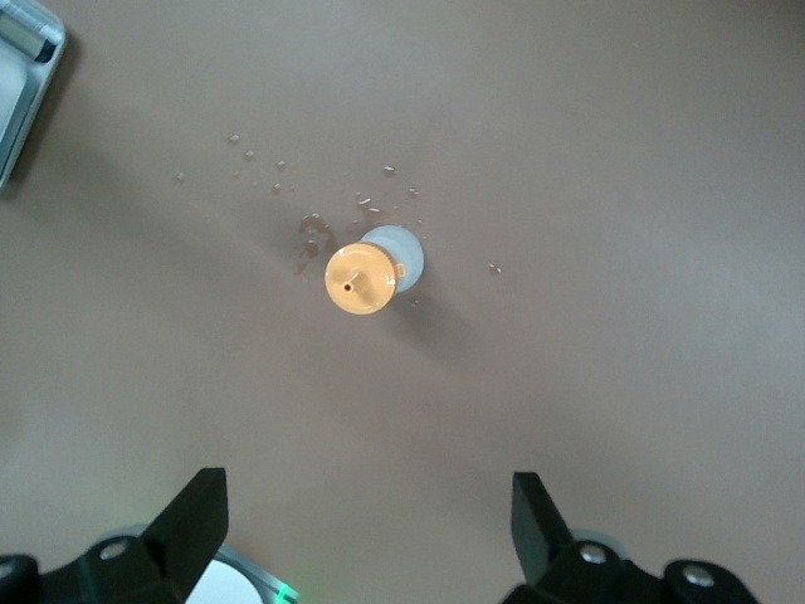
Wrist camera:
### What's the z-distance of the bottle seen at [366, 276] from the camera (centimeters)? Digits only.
35.5

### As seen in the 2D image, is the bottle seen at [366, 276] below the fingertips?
no

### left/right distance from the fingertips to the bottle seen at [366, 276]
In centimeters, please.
left: 1.6

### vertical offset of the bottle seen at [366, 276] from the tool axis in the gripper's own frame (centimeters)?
up: 5.7

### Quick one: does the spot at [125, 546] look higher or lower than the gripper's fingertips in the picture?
lower

